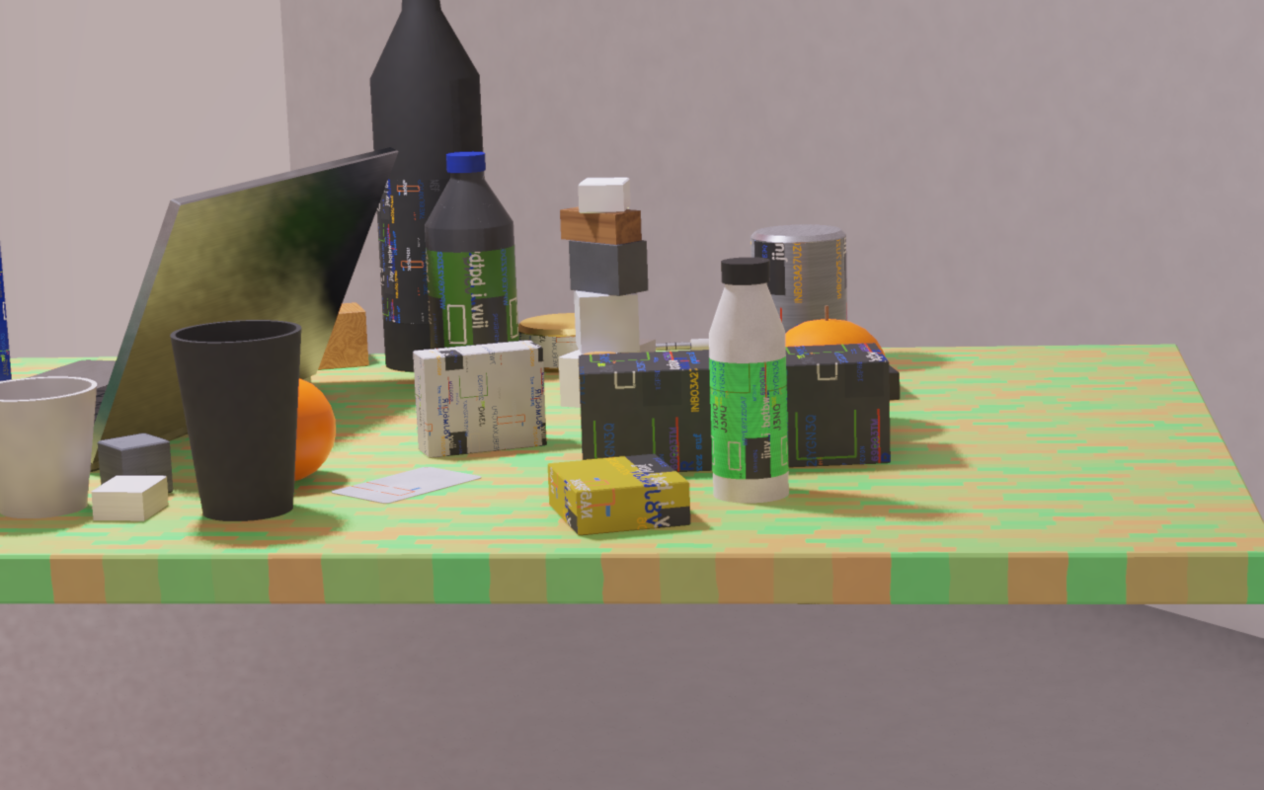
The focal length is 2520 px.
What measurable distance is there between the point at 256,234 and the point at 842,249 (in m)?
0.461

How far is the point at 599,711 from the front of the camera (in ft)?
12.872

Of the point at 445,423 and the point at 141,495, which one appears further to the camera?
the point at 445,423

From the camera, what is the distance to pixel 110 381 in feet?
5.513

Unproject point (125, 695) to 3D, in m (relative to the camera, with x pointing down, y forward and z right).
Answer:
(0.488, 4.085, -0.821)

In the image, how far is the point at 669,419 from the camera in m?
1.637

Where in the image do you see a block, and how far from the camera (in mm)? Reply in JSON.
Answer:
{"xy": [129, 498], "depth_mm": 1564}

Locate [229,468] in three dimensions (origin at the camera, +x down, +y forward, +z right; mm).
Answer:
(45, 1545, -247)

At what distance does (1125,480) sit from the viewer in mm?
1580

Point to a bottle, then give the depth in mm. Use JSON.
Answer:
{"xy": [748, 387], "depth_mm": 1542}

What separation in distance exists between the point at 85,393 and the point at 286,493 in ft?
0.467

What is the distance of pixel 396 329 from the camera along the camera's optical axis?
202.0 cm

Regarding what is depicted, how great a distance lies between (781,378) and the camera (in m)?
1.552

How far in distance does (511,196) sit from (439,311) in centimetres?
396.9

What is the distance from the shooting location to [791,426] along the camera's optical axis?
5.383 ft

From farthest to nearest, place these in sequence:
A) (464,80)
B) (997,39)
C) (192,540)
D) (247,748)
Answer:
(997,39) → (247,748) → (464,80) → (192,540)

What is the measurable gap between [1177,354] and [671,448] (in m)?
0.535

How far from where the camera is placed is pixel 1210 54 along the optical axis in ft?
13.418

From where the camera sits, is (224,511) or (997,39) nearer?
(224,511)
